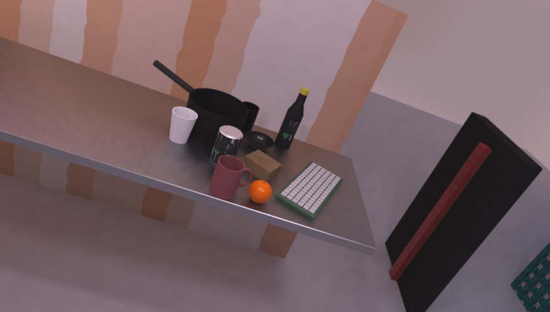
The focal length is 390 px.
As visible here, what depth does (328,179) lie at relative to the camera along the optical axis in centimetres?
131.8

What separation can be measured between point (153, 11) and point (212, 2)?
0.237 meters

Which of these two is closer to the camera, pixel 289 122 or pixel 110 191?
pixel 289 122

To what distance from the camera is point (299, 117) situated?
1.372m

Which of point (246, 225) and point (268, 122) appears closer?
point (268, 122)

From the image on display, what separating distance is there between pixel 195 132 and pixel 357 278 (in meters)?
1.416

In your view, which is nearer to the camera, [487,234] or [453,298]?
[487,234]

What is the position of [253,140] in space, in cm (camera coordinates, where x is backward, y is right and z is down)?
(-139.1, -7.5, -5.7)

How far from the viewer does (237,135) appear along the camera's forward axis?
1.148m

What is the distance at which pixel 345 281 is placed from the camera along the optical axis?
7.025ft

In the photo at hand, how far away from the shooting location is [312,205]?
1151mm

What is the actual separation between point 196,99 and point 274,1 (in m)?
0.500

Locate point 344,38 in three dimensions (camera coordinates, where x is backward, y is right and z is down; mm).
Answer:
(-1551, 277, -467)

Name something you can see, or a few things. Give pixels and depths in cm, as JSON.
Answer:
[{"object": "can", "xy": [226, 142], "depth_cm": 113.7}, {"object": "keyboard", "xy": [310, 190], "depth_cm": 122.0}, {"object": "box", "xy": [262, 165], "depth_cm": 119.2}, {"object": "cup", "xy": [181, 124], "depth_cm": 116.5}]

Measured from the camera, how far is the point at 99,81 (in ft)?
4.479

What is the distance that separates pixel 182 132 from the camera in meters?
1.183

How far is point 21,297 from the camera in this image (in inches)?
57.10

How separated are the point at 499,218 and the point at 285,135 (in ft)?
3.665
